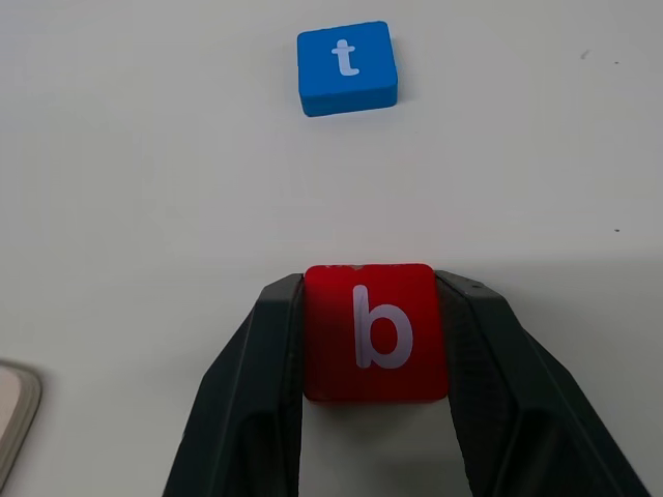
Grasp planning: width of the blue block?

3.0cm

Work out how far the blue block is from the camera's viewpoint.

12.9cm

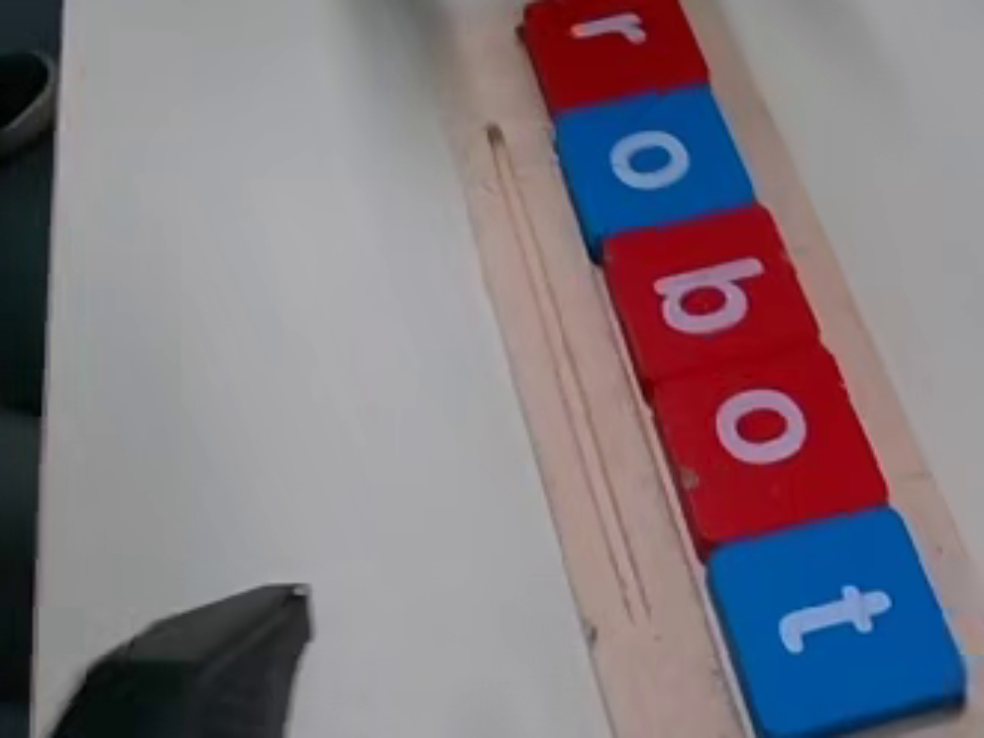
Work out how far the blue block at column 842, row 647 is from the camera's viewpoint.

15.4cm

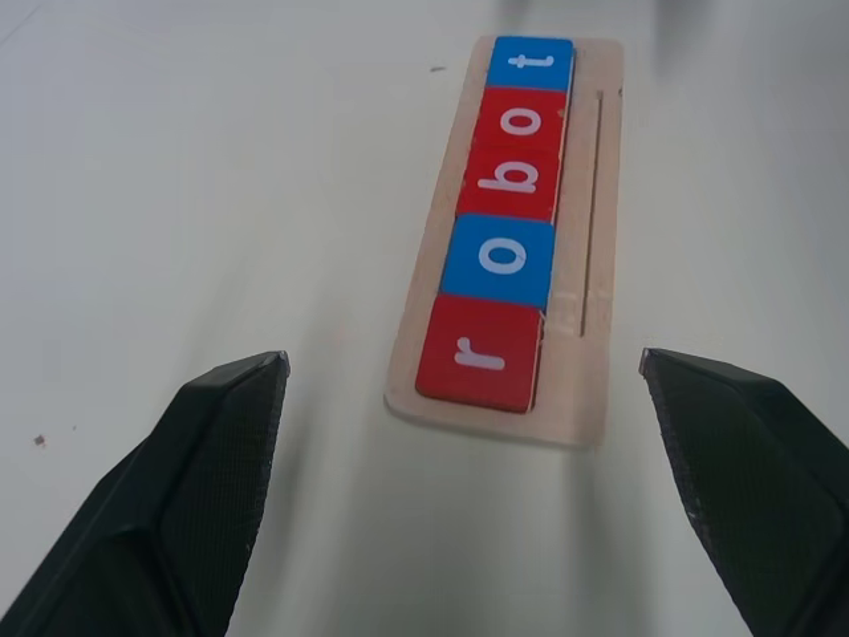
Work out how far the blue block at column 499, row 259 is from the camera's viewpoint.

14.1cm

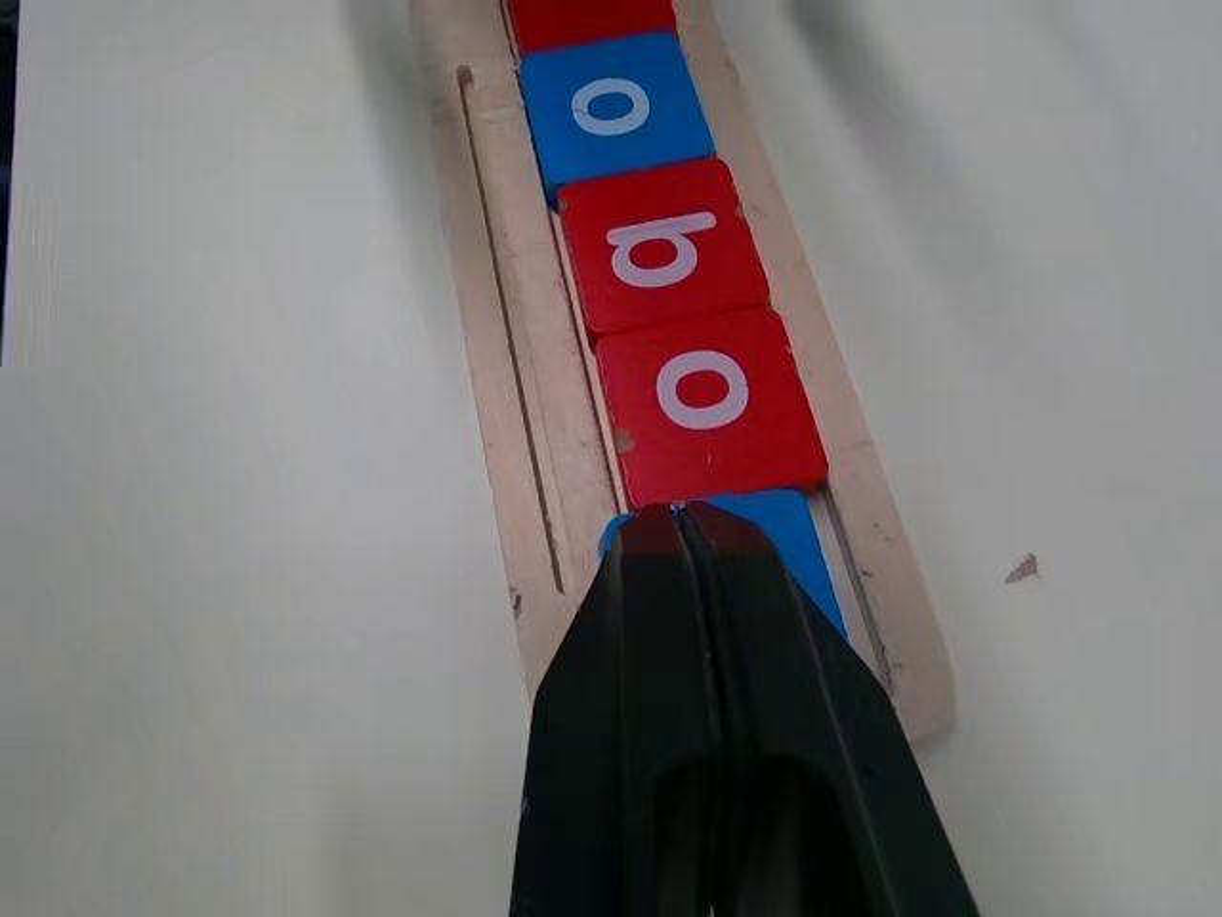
Work out how far the blue block at column 613, row 106 is from the camera's viewpoint.

12.2cm

